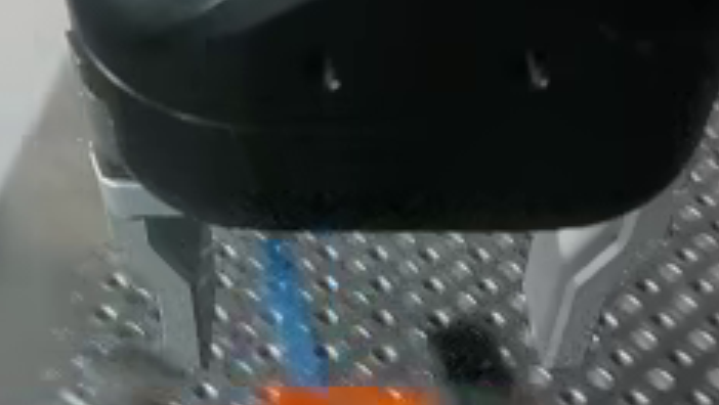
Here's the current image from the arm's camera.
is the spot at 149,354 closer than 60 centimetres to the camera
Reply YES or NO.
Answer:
YES
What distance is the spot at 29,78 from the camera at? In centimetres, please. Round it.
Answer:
roughly 144 centimetres
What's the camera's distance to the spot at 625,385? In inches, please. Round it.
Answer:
roughly 12 inches
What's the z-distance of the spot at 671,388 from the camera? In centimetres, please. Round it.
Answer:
roughly 31 centimetres
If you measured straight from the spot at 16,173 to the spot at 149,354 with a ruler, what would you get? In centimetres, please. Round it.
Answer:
roughly 14 centimetres
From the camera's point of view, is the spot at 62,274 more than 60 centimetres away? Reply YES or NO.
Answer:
NO
